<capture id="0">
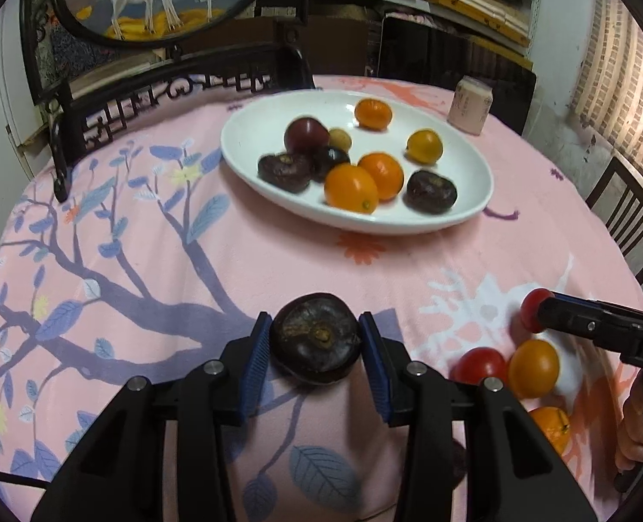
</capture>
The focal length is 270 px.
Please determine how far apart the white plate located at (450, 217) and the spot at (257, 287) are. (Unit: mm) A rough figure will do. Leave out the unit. 124
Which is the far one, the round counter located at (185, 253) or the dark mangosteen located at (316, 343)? round counter
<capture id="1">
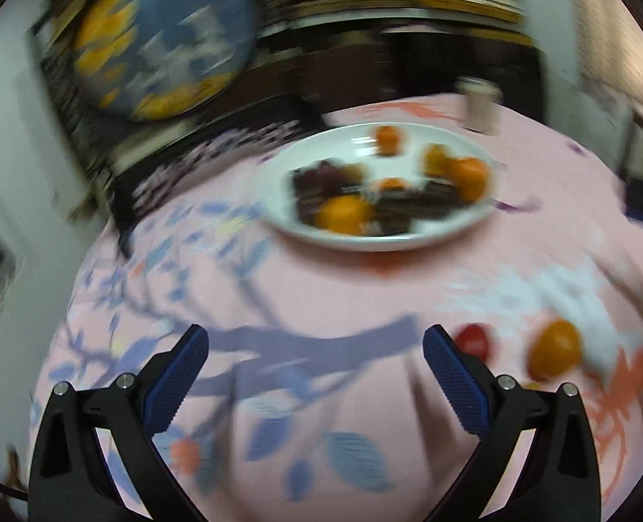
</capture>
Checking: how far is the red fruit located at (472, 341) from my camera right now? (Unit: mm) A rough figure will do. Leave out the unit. 126
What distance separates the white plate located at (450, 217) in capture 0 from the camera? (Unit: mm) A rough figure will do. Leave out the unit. 149
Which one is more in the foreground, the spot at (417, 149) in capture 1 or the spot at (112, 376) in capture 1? spot at (112, 376) in capture 1
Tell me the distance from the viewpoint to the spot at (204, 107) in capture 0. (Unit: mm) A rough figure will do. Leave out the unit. 312
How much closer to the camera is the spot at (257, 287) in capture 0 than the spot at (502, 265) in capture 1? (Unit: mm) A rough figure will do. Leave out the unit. 26
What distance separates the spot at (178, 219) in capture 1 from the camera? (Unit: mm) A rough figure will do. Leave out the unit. 316
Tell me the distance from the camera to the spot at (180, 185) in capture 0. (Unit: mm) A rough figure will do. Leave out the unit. 202
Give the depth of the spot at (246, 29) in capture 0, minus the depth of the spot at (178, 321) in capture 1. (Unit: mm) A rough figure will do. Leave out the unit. 482
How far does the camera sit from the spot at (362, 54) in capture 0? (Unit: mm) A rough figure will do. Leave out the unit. 829
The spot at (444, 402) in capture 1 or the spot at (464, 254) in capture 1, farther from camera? spot at (464, 254) in capture 1
